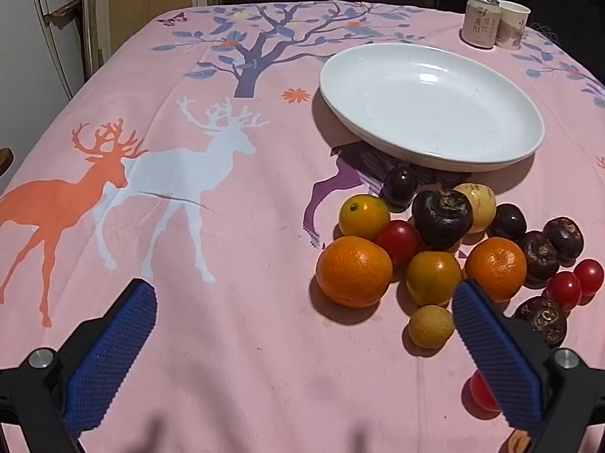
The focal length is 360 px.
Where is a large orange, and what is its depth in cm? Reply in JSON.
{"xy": [352, 271], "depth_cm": 20.3}
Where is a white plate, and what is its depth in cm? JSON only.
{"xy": [430, 107], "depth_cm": 39.5}
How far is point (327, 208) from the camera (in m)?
0.289
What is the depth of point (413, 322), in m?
0.200
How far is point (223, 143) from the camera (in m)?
0.349
